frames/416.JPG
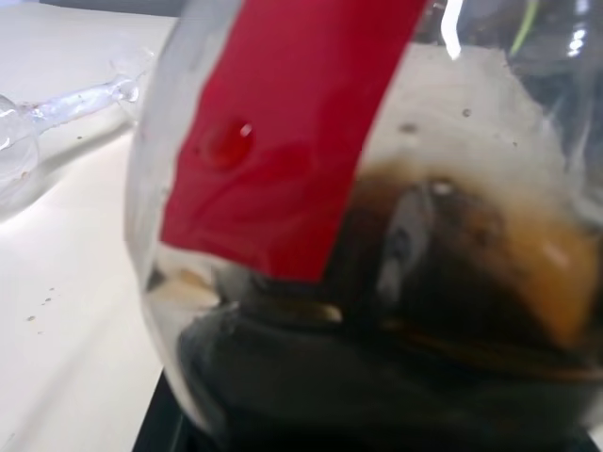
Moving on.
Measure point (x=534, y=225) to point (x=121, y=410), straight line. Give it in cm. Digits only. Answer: 17.8
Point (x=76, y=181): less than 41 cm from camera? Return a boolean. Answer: true
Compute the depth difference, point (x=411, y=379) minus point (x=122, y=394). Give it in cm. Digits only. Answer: -4.7
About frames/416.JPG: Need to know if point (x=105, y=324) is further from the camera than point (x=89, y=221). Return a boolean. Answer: false
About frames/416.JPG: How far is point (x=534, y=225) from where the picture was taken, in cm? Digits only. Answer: 16.0
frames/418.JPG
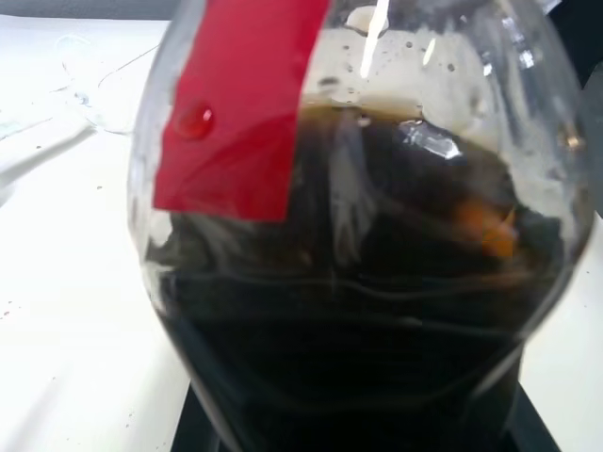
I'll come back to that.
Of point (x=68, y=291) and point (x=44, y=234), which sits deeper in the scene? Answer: point (x=44, y=234)
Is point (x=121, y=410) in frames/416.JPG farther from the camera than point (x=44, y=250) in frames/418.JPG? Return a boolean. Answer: false
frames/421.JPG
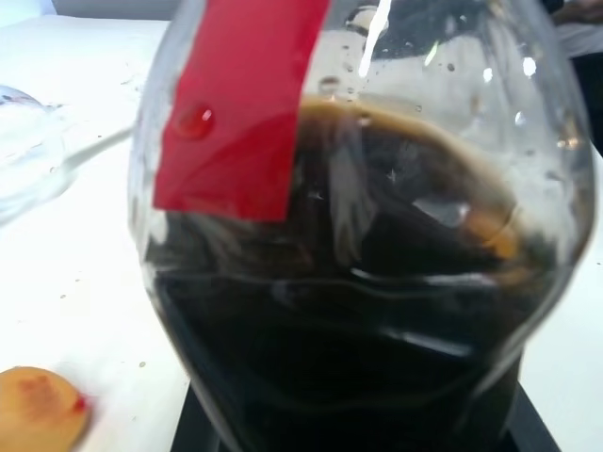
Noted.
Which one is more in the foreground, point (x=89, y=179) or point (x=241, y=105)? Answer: point (x=241, y=105)
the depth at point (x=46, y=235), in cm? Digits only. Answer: 19.5
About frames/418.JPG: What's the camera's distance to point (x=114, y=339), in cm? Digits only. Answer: 14.6
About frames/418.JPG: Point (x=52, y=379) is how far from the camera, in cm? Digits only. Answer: 13.3
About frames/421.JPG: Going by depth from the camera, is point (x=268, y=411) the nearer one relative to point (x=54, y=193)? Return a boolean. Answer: true
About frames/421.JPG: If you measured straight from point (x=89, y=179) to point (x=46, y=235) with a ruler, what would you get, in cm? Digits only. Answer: 5.2
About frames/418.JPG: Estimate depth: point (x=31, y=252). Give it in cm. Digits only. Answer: 18.0
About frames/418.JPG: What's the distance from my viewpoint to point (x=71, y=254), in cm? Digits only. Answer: 18.1
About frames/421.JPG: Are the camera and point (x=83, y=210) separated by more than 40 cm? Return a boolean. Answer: false
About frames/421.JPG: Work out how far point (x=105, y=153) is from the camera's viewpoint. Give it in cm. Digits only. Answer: 25.8
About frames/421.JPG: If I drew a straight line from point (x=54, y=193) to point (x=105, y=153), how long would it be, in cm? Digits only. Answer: 4.9
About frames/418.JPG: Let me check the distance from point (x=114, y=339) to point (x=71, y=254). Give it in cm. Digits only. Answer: 6.1
